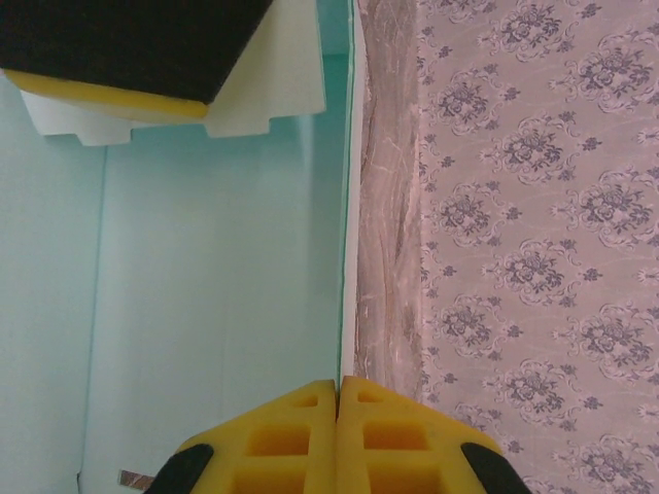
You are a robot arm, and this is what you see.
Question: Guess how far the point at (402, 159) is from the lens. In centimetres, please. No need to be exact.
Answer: Around 37 cm

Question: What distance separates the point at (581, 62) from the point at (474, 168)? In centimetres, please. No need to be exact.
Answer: Around 13 cm

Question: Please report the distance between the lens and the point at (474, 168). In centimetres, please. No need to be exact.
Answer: Around 41 cm

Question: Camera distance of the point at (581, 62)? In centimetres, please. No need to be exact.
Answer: Around 35 cm

